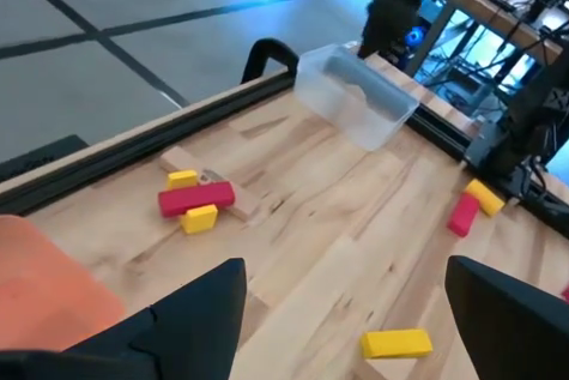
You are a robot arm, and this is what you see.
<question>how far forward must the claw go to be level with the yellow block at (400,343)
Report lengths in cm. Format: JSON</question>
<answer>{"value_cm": 22.6}</answer>
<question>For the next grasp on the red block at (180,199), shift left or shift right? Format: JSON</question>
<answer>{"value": "left"}</answer>
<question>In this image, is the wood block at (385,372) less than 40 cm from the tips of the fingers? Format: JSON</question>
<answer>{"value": true}</answer>
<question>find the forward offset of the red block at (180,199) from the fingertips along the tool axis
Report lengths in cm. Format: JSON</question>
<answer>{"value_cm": 27.8}</answer>
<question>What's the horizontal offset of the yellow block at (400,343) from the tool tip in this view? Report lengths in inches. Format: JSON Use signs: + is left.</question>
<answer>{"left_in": -3.2}</answer>
